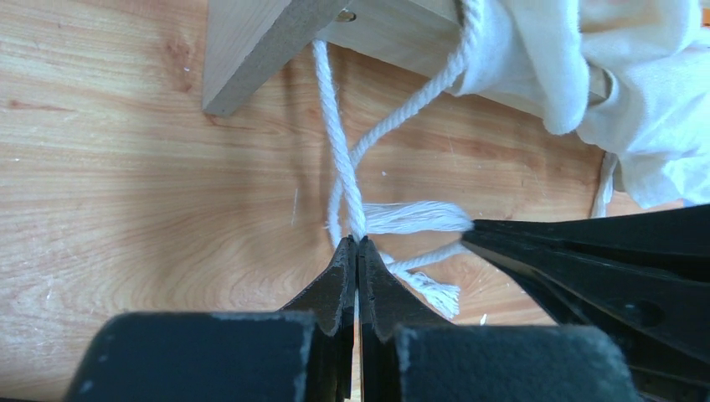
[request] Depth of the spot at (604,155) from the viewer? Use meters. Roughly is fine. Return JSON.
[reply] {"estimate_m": 0.45}
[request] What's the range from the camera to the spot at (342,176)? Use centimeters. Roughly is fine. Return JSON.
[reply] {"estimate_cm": 14}
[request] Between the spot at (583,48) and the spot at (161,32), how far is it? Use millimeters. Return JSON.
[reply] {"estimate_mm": 201}
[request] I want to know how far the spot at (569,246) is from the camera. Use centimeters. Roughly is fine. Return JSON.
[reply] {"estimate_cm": 14}
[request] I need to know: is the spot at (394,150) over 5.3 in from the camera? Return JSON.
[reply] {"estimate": true}
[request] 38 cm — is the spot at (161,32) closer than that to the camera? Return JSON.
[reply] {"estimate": true}
